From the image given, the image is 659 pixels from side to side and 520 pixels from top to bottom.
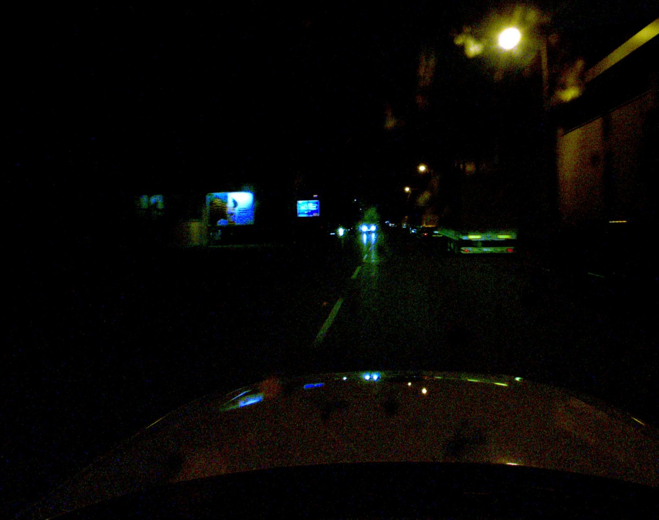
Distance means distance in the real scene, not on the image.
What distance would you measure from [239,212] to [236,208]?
42 centimetres

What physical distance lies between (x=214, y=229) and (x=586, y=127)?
29.6 meters

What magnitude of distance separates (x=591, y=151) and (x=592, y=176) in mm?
1144

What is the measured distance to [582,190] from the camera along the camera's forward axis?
17.8 m

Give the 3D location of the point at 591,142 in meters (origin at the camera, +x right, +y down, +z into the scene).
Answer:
(12.06, -5.27, 16.57)

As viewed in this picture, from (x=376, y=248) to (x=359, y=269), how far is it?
11.5 meters

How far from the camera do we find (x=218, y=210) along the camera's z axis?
32.9 meters

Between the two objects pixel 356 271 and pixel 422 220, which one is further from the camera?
pixel 422 220

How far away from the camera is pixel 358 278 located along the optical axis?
11.0m

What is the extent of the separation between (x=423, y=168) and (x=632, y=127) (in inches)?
1782

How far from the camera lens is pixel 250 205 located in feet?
107

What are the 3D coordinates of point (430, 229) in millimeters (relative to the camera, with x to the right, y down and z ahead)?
(9004, -2656, 34869)

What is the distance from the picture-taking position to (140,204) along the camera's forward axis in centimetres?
2618

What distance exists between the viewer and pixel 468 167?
42449 millimetres

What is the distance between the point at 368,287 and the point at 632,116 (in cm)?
1297

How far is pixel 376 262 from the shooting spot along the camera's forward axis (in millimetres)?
15353

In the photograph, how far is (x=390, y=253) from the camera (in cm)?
1991

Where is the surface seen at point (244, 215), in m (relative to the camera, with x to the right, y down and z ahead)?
(-6.68, -3.52, 32.61)

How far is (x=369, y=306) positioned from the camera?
7238mm
